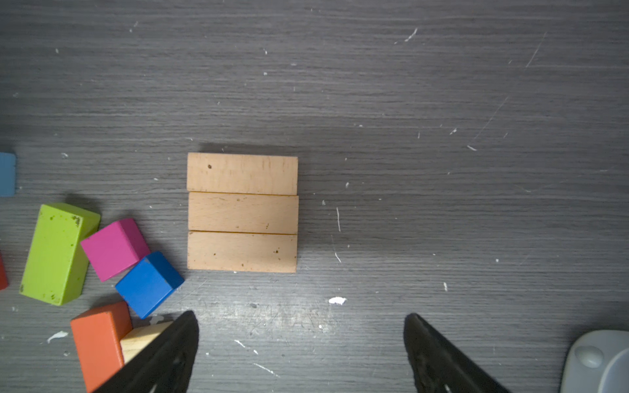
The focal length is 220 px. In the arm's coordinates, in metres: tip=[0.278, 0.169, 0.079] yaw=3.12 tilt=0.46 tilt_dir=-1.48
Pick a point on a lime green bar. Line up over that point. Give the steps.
Lime green bar: at (55, 271)
Going straight down, the gripper lands at: (306, 270)
Gap right in the image: about -0.173 m
Gap up in the image: about 0.002 m
Image right, in the arm's axes = (cos(yaw), sin(yaw)) = (cos(3.12), sin(3.12)) = (-1.000, 0.022)
Image up, in the arm's axes = (-sin(yaw), cos(yaw)) = (-0.022, -1.000)
Move = gap right * image right + gap up * image up = -0.173 * (-1.000, 0.022) + 0.002 * (-0.022, -1.000) = (0.173, -0.006) m
Target = tip + move = (0.278, 0.169) + (0.173, -0.006) = (0.451, 0.163) m
Distance to move = sqrt(0.173^2 + (-0.006)^2) = 0.173 m
Lined up before the move (within 0.02 m)? 0.173 >= 0.02, so no
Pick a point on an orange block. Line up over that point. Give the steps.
Orange block: at (99, 328)
Going straight down, the gripper lands at: (306, 270)
Gap right in the image: about -0.142 m
Gap up in the image: about -0.035 m
Image right, in the arm's axes = (cos(yaw), sin(yaw)) = (cos(3.12), sin(3.12)) = (-1.000, 0.022)
Image up, in the arm's axes = (-sin(yaw), cos(yaw)) = (-0.022, -1.000)
Move = gap right * image right + gap up * image up = -0.142 * (-1.000, 0.022) + (-0.035) * (-0.022, -1.000) = (0.143, 0.032) m
Target = tip + move = (0.278, 0.169) + (0.143, 0.032) = (0.421, 0.201) m
Distance to move = sqrt(0.143^2 + 0.032^2) = 0.147 m
Lined up before the move (within 0.02 m)? 0.147 >= 0.02, so no
